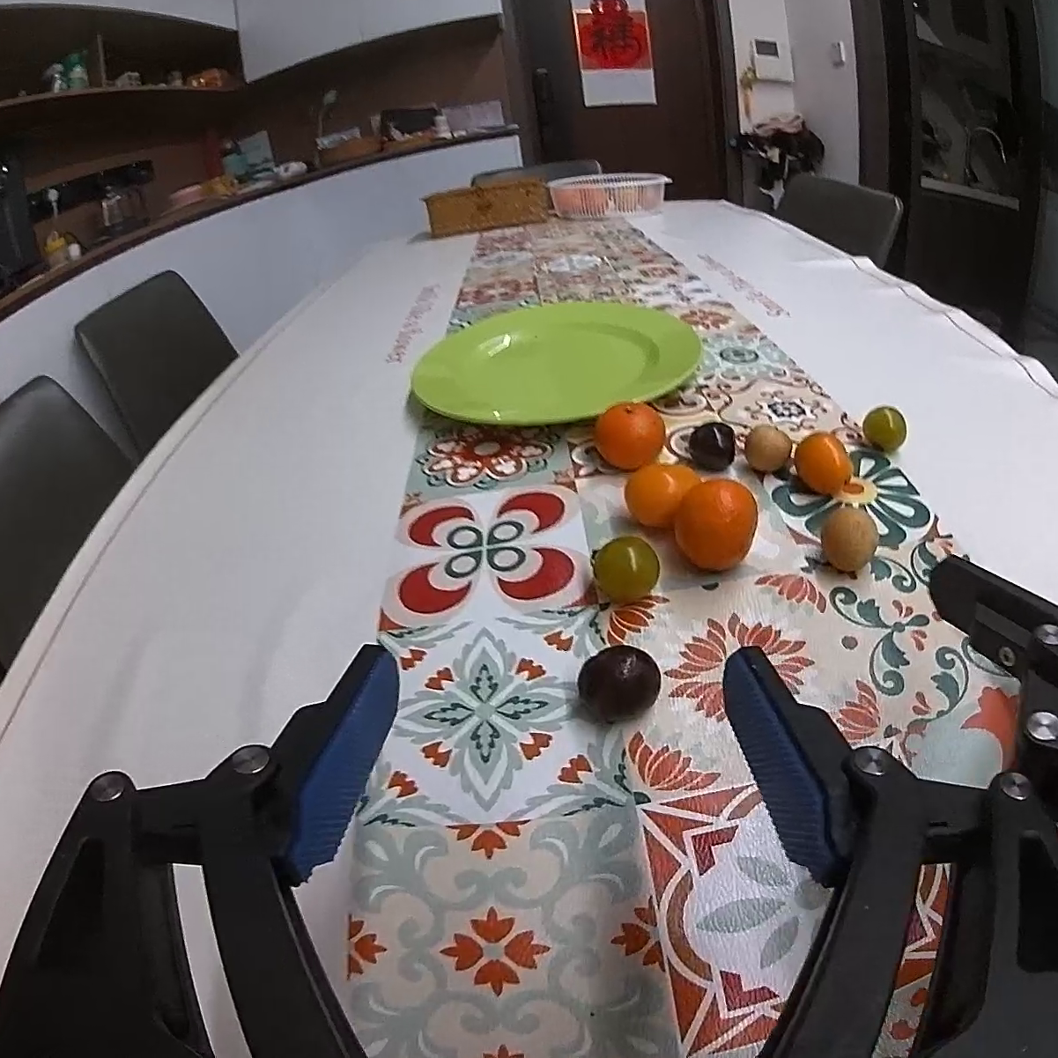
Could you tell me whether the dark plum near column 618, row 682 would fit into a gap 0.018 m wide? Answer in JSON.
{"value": false}

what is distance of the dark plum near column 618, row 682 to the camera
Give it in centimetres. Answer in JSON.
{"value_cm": 17.7}

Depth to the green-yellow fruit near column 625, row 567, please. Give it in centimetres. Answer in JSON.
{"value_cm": 21.7}

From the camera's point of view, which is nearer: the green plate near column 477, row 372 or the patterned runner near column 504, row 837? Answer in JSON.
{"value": "patterned runner"}

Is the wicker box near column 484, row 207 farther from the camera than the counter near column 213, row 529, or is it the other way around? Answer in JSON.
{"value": "wicker box"}

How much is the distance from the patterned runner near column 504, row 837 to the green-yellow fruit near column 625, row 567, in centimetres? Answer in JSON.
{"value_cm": 11.4}

